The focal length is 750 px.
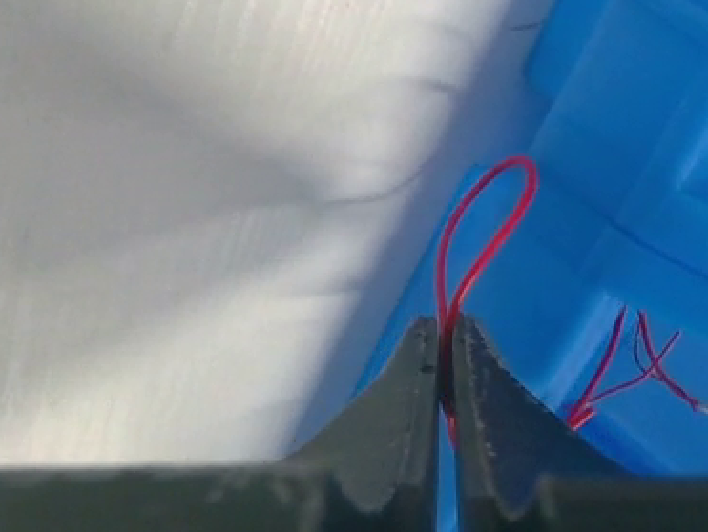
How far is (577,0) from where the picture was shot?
0.525 feet

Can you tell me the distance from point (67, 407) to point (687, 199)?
0.125m

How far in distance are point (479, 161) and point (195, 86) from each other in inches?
3.41

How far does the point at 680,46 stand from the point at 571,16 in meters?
0.034

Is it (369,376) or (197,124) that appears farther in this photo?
(369,376)

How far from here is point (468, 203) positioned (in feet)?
0.574

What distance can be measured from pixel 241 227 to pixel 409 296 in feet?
0.204

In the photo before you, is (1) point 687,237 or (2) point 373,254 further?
(2) point 373,254

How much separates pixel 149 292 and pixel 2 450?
0.039m

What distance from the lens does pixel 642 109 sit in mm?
140

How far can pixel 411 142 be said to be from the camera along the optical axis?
16.7 centimetres

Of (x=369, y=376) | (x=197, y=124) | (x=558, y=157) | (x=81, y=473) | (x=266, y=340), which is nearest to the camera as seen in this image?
(x=81, y=473)

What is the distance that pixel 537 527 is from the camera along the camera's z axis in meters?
0.033

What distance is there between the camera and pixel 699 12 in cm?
13.2

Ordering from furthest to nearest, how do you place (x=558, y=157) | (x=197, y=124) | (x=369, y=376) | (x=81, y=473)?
(x=369, y=376), (x=558, y=157), (x=197, y=124), (x=81, y=473)

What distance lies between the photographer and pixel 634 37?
14.1cm

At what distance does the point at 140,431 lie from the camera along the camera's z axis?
16.8cm

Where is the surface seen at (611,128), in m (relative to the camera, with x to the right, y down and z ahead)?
(0.052, -0.028, 0.145)

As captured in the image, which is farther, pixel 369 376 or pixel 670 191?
pixel 369 376

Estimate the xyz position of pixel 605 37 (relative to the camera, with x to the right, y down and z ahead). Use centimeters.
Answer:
(5.1, -4.7, 14.5)

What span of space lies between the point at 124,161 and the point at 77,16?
0.083 feet

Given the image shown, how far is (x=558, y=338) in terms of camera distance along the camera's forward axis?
0.154m

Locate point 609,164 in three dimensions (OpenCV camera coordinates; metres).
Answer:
(0.052, -0.021, 0.145)
